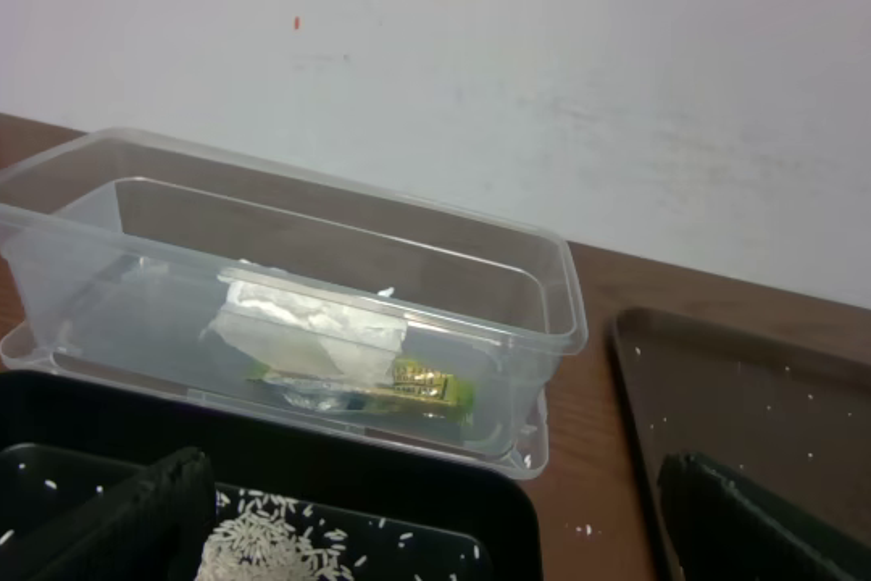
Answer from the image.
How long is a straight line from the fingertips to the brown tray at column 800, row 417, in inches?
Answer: 17.1 in
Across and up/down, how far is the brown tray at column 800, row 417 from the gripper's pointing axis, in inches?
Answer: right: 11.4 in, down: 7.8 in
